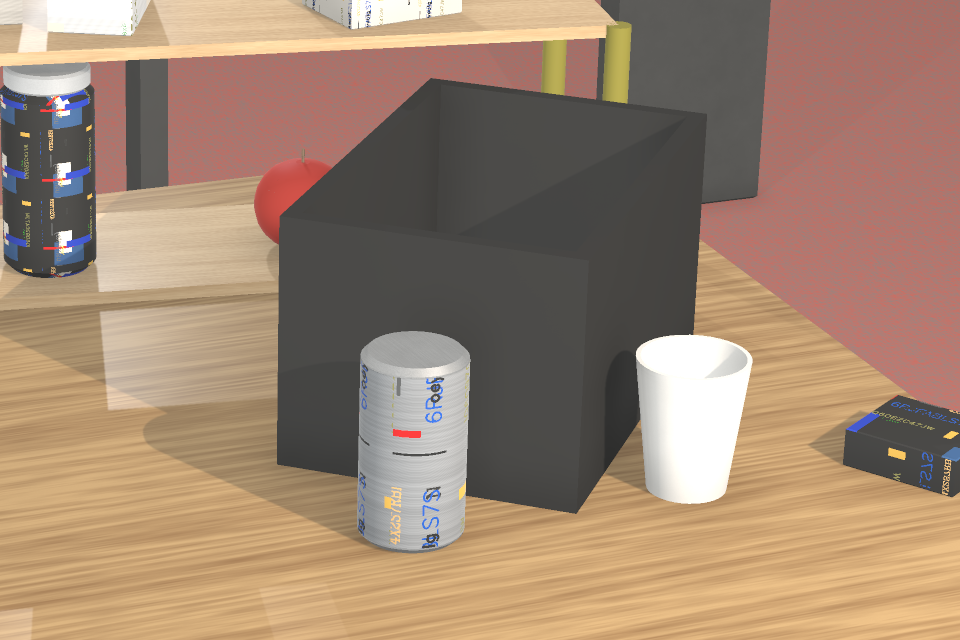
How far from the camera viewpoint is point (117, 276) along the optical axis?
7.766 feet

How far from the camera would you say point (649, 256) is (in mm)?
2139

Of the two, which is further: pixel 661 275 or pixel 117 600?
pixel 661 275

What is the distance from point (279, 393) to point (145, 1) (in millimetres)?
404

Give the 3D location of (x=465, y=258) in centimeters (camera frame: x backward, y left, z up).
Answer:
(-200.6, 0.9, 3.8)

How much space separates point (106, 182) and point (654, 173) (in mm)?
2927

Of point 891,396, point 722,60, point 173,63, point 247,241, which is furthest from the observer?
point 173,63

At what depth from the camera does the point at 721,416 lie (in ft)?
6.69

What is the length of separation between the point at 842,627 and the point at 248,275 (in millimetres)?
635

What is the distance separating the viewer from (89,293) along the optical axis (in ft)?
7.67

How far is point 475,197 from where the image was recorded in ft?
7.58

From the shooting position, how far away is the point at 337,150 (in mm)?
5145

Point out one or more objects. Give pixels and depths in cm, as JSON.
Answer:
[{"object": "can", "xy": [413, 441], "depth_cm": 195.4}, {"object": "box", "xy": [908, 445], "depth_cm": 209.4}]

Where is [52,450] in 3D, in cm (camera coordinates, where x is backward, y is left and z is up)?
(-210.8, 27.5, -8.4)

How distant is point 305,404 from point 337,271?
0.10 metres

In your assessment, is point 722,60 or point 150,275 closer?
point 150,275

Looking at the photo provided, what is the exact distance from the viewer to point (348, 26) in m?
2.33

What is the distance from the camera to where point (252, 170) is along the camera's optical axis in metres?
5.05
